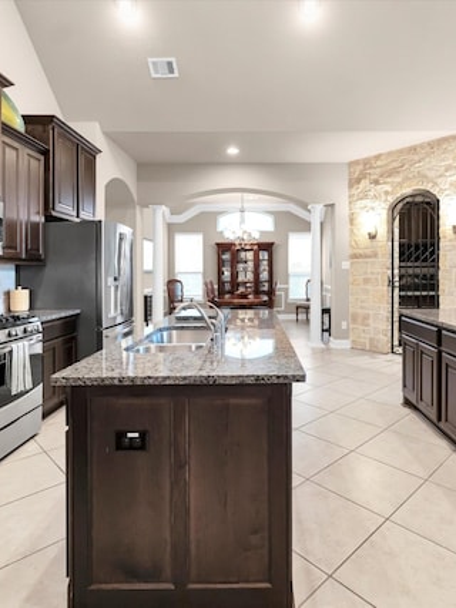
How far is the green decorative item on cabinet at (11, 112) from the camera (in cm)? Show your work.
Opposite edges: (2, 93), (23, 132)
Physical span: about 34.9 cm
Apparent span = sqrt((23 - 2)^2 + (132 - 93)^2) = 44 px
Focal length: about 390 px
Distance = focal length * physical span / apparent span = 390 * 34.9 / 44 = 309.3 cm
